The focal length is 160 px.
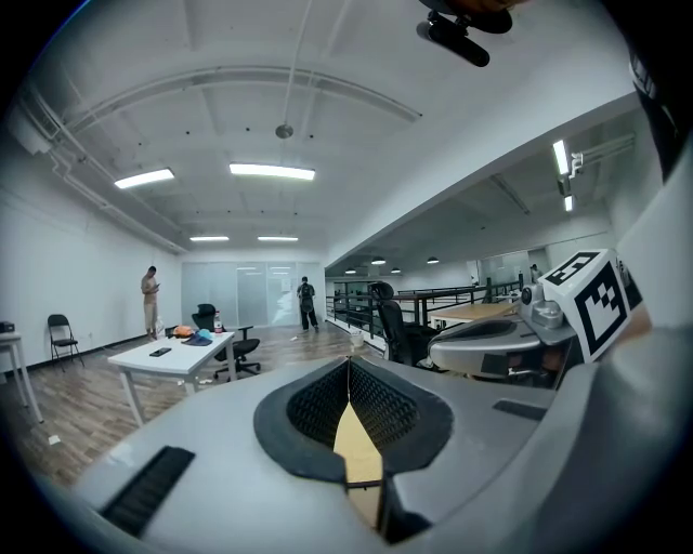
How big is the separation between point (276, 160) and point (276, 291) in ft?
13.870

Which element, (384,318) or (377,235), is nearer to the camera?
(384,318)

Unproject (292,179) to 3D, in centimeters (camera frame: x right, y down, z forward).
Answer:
(-126.6, -223.3, 332.8)

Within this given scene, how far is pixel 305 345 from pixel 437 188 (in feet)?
11.896

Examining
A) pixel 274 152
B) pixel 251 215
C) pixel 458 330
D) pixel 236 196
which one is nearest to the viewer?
pixel 458 330

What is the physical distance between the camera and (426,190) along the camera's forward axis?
5.926ft

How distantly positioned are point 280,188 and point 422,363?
14.473 ft

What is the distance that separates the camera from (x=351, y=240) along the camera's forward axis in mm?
4024

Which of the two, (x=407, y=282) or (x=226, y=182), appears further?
(x=407, y=282)

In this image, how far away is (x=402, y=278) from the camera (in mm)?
6552

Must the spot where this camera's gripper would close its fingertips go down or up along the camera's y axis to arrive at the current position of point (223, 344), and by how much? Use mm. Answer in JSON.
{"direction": "down", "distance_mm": 491}

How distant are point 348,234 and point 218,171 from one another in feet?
11.120

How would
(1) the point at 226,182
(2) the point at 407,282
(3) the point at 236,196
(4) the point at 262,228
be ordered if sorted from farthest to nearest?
(2) the point at 407,282
(4) the point at 262,228
(3) the point at 236,196
(1) the point at 226,182

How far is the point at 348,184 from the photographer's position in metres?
3.712

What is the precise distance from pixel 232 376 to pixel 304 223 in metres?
5.287

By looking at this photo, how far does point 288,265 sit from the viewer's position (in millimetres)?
5862

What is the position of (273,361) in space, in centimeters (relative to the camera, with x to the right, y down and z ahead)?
(-126.0, 145.5, 243.6)

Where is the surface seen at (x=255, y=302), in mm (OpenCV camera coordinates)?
(-3256, 927, 5237)

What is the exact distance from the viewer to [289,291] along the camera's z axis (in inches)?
226.72

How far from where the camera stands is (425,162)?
1756mm

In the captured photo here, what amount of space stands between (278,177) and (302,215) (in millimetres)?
1988

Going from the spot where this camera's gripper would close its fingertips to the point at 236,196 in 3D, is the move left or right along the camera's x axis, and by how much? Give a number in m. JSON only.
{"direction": "left", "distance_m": 2.957}

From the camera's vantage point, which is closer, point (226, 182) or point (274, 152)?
point (274, 152)

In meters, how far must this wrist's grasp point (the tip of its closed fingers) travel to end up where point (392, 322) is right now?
1.321

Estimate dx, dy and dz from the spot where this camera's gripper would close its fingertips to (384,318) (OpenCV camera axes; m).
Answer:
(0.350, 0.362, 1.429)

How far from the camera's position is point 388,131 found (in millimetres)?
2178

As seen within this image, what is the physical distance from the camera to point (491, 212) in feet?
14.042
